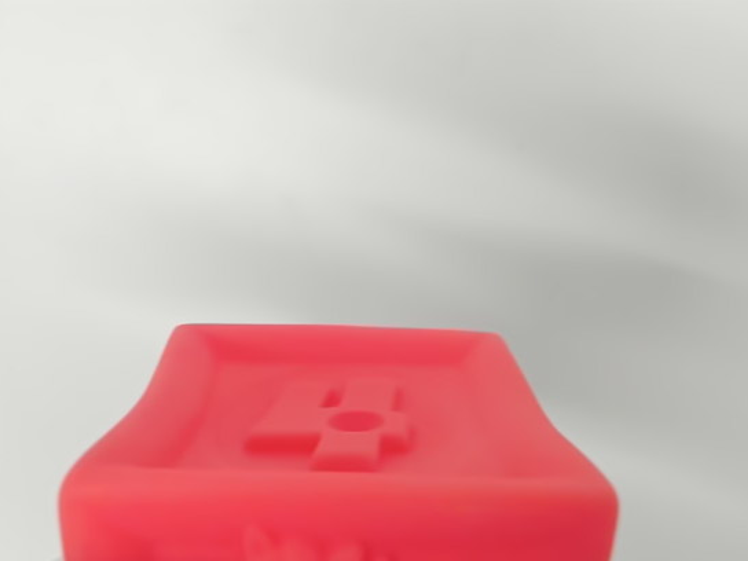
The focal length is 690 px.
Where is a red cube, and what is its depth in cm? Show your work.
Position in the image: (314, 491)
Edge pixels: (62, 492), (613, 492)
Span in the image = 613 - 62 = 551 px
Actual span ≈ 5.5 cm
Distance from the camera = focal length * actual span / span in the image = 690 * 5.5 / 551 = 6.9 cm
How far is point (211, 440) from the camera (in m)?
0.082
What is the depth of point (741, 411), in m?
0.267
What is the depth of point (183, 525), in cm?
7.0
